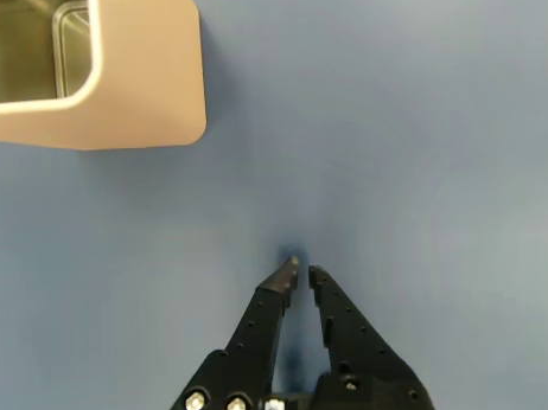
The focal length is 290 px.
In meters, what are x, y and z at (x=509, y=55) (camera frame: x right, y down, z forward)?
(0.111, -0.071, 0.131)

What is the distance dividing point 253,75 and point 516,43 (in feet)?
0.411

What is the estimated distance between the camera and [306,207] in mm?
141

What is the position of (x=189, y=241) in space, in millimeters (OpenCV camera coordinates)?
(-41, 18, 146)

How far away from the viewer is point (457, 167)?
13.5cm

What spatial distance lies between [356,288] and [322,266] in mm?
20

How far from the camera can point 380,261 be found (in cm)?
13.9

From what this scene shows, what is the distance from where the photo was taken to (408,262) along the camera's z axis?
0.138 m

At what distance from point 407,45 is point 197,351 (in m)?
0.180

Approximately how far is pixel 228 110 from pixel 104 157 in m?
0.064

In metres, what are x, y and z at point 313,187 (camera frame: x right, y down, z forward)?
(0.020, -0.008, 0.140)

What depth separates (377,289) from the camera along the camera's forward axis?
0.140 meters

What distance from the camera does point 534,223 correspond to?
0.132 meters

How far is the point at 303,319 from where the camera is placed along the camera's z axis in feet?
0.474

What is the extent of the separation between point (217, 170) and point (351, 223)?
7.0cm

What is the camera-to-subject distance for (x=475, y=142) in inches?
5.26

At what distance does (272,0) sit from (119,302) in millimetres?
165

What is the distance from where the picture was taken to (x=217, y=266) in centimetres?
14.5
